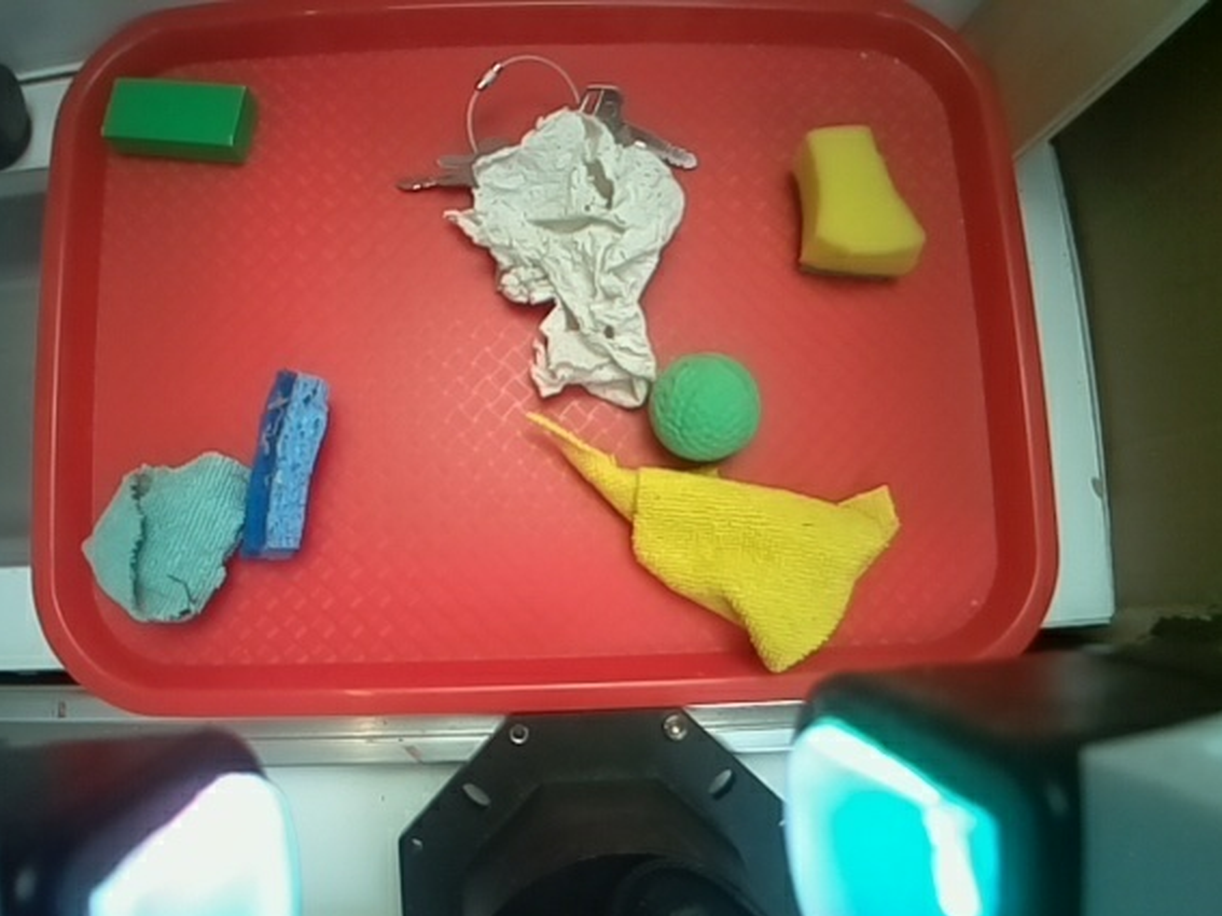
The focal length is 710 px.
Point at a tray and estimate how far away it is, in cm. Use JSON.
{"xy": [464, 580], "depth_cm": 28.0}
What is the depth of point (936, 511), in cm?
28.7
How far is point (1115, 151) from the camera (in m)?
0.271
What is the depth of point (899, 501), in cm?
28.6
